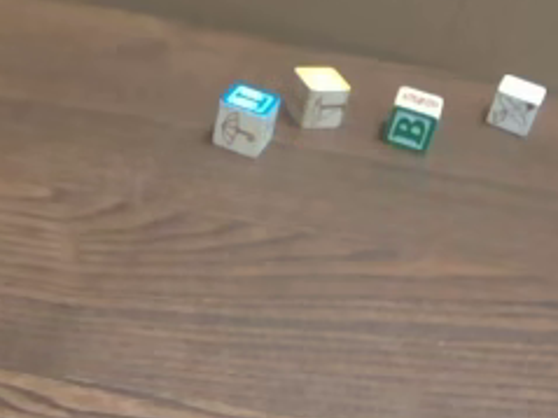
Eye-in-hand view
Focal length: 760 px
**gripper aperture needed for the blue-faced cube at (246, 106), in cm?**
Around 3.5cm

